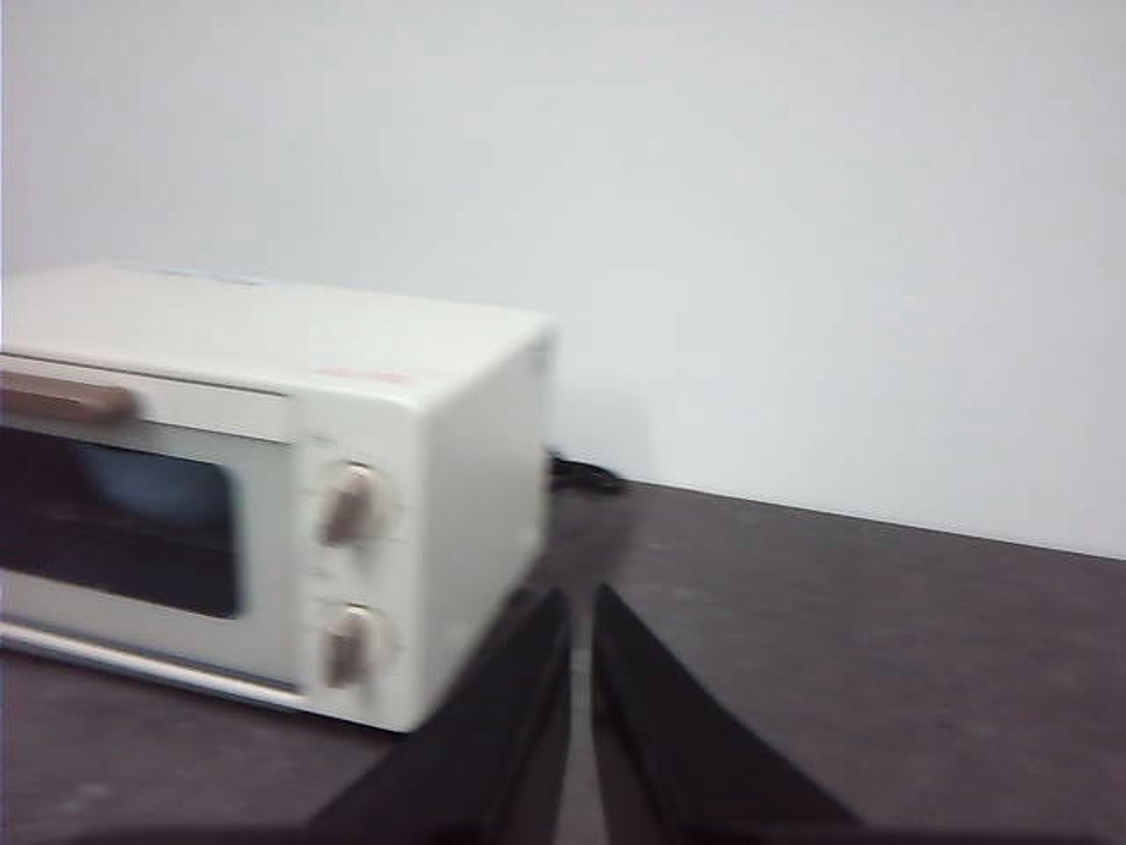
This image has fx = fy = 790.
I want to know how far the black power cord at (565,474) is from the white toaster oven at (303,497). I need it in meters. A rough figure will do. 0.41
